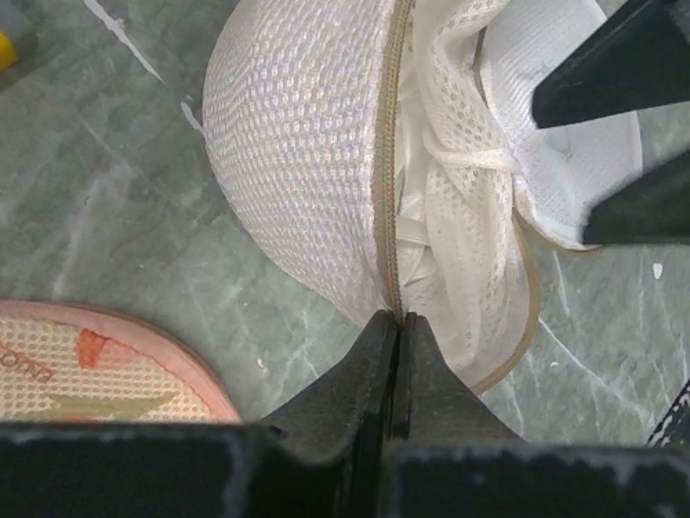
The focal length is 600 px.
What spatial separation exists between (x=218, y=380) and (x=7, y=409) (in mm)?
75

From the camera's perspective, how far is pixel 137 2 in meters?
0.267

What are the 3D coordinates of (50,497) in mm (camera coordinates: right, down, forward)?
(-16, 13, 34)

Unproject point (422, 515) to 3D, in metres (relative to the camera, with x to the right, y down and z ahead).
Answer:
(0.004, 0.014, 0.031)

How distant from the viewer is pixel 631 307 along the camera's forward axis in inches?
13.95

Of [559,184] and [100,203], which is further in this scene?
[559,184]

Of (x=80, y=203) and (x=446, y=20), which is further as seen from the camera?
(x=80, y=203)

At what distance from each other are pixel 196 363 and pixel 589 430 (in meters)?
0.233

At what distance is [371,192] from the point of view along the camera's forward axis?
13.4cm

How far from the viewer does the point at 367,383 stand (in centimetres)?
9.6

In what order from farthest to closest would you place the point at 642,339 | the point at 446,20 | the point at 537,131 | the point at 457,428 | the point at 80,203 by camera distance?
the point at 642,339 > the point at 537,131 > the point at 80,203 > the point at 446,20 > the point at 457,428

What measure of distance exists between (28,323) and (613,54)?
0.698ft

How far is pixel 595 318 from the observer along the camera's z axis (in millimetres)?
344

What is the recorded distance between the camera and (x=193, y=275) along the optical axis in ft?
0.882

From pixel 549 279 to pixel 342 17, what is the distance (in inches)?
9.17

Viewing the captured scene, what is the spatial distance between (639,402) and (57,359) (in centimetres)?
31.8

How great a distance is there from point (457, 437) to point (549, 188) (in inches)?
10.12

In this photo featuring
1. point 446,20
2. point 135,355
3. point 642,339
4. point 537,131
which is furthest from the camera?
point 642,339

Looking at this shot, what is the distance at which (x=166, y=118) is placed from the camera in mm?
268

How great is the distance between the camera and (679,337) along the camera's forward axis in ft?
1.206

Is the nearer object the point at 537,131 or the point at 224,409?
the point at 224,409

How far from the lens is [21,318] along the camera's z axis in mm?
222

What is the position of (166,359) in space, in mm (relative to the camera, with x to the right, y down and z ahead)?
(-66, 38, 237)
